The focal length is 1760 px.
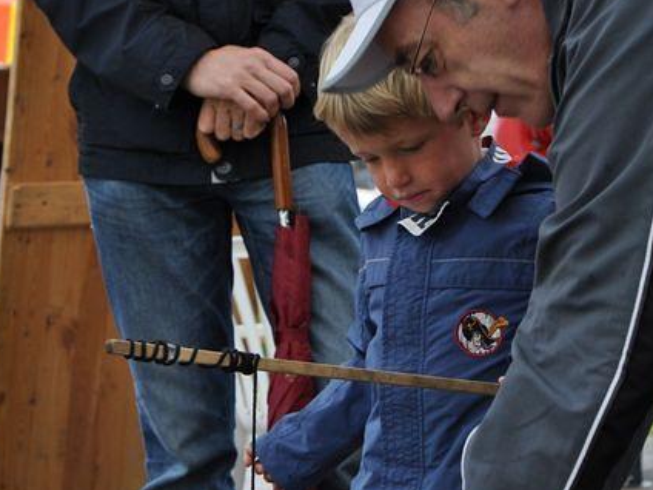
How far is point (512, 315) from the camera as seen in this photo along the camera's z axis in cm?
301

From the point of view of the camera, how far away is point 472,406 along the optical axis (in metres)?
2.97

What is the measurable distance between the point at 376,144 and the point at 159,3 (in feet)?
2.54

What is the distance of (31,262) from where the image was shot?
4603 mm

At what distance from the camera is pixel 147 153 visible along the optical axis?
3667 mm

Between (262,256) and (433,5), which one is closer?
(433,5)

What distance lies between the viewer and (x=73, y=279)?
4680 mm

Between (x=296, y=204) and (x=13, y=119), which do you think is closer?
(x=296, y=204)

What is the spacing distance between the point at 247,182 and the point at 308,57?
29cm

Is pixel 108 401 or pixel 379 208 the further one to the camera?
pixel 108 401

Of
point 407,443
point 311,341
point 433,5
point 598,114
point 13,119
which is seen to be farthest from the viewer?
point 13,119

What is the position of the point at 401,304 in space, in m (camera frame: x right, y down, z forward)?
(0.13, 0.10, 3.09)

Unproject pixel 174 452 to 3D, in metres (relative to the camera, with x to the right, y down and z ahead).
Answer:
(-0.32, 0.44, 3.73)

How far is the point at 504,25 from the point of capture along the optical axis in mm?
2105

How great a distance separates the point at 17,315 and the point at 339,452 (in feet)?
5.14

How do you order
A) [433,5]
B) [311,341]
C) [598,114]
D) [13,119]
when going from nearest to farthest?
[598,114] < [433,5] < [311,341] < [13,119]

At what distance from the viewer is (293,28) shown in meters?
3.63

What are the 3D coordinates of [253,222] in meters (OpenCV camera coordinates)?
(-0.15, -0.05, 3.72)

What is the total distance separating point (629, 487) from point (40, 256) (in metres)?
2.75

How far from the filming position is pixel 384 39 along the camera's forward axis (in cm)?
225

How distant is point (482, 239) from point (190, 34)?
2.76 feet

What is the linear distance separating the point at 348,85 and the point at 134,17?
1.27m

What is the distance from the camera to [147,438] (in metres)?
3.80
